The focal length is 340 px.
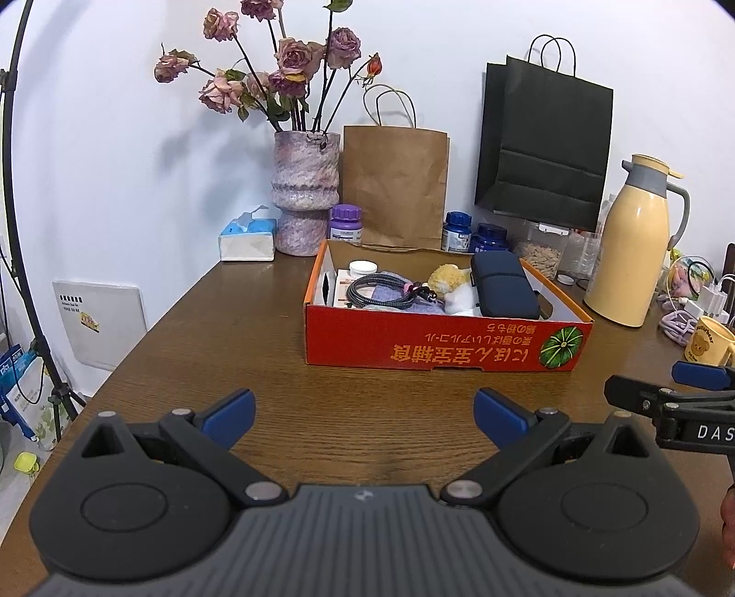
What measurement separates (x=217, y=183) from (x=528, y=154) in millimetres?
664

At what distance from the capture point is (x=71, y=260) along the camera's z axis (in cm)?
76.8

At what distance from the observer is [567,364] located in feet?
1.189

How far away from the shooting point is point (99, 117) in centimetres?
59.1

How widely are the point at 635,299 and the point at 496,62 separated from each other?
55.8 centimetres

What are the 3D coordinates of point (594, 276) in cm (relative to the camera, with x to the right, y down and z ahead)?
(43.5, -5.7, 54.3)

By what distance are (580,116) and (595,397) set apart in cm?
54.1

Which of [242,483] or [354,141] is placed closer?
[242,483]

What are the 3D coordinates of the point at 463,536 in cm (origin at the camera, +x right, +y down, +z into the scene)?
(1.6, 3.8, 4.6)

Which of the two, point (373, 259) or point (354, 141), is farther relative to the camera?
point (354, 141)

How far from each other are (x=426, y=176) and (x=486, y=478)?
2.072 feet

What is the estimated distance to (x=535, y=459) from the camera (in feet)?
0.224

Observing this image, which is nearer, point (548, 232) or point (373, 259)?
point (373, 259)

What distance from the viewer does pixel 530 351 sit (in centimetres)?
34.7

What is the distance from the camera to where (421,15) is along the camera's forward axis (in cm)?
51.9

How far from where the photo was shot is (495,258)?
433 millimetres

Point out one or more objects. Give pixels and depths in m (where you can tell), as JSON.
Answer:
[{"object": "red box", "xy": [441, 345], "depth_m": 0.337}, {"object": "wooden table", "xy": [193, 331], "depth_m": 0.385}, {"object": "yellow cup", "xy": [710, 342]}]

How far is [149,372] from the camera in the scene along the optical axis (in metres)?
0.305
